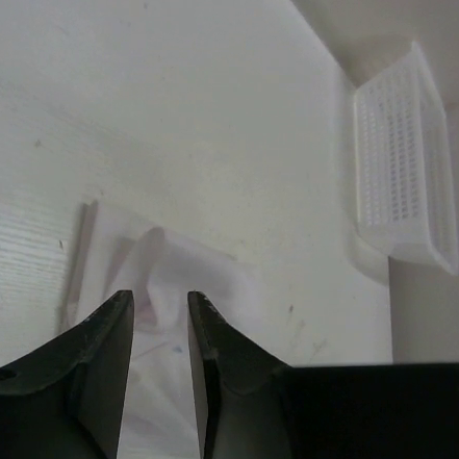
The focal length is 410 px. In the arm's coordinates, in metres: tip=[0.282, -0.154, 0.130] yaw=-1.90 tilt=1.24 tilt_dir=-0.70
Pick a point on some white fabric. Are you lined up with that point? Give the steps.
White fabric: pixel (129, 254)
Where the gripper would land, going straight down: (9, 313)
Offset right in the image ~ 0.084 m
Offset up in the image ~ 0.046 m
Image right, in the arm's axes = (cos(yaw), sin(yaw)) = (cos(-1.90), sin(-1.90)) = (-0.323, -0.946)
Image up, in the arm's axes = (-sin(yaw), cos(yaw)) = (0.946, -0.323)
Move = offset right * image right + offset up * image up = 0.084 * (-0.323, -0.946) + 0.046 * (0.946, -0.323) = (0.016, -0.094) m
Target = tip + move = (0.282, -0.154) + (0.016, -0.094) = (0.298, -0.248) m
Distance to move = sqrt(0.016**2 + (-0.094)**2) = 0.095 m
Lined up (within 0.02 m)? 0.095 >= 0.02, so no
